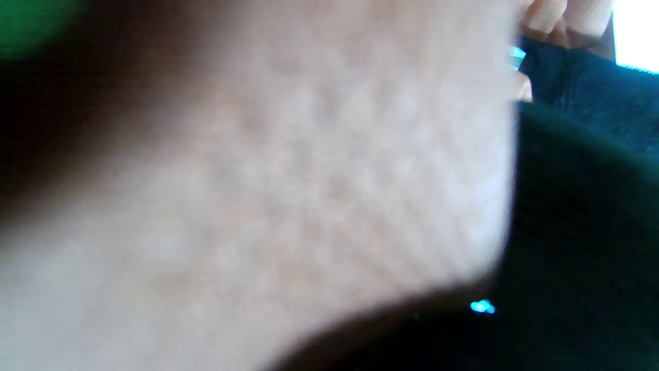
Question: Camera-to-point at (545, 293) range? In inches, please. Number only.
Answer: 2

